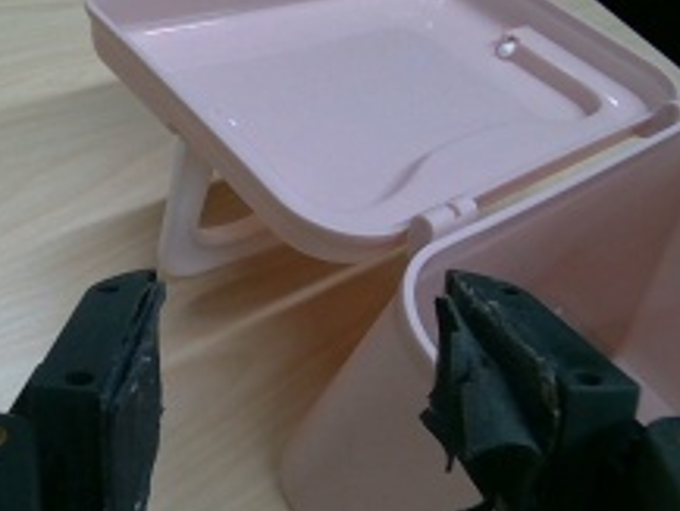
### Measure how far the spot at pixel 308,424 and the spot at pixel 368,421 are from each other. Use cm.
Approximately 3.7cm.

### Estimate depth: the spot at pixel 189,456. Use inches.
The spot at pixel 189,456 sits about 10.0in away.

